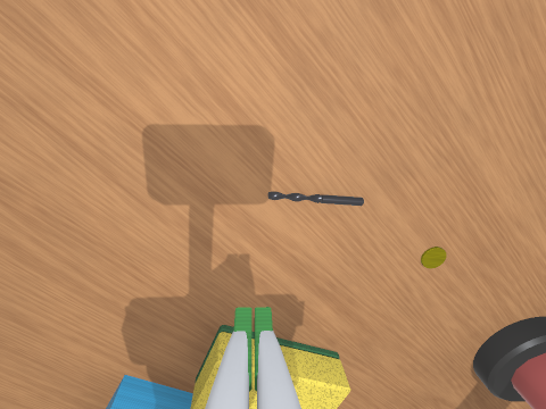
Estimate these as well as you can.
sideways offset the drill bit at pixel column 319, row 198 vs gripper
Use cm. 4.2 centimetres to the right.
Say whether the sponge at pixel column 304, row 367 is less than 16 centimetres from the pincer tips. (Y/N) Y
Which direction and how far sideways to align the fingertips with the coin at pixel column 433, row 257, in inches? For the coin at pixel column 433, row 257: 5.3 inches to the right.
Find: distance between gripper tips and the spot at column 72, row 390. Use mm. 234 millimetres away.
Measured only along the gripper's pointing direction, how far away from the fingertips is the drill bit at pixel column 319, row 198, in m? Estimated 0.074 metres.
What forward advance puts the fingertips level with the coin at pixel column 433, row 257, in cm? Still 7.4 centimetres.
